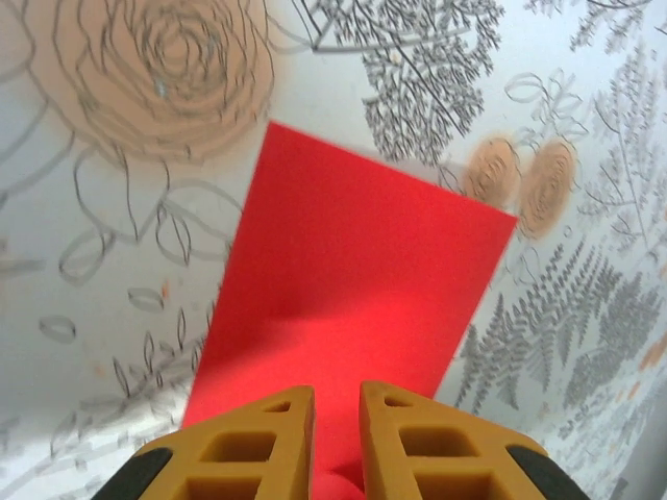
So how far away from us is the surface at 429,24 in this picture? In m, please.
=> 0.101 m.
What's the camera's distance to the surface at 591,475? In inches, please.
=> About 16.3 in.
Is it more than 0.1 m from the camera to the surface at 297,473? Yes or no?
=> No.
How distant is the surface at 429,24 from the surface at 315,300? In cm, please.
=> Looks like 7.6 cm.
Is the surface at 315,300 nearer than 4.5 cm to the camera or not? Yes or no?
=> No.
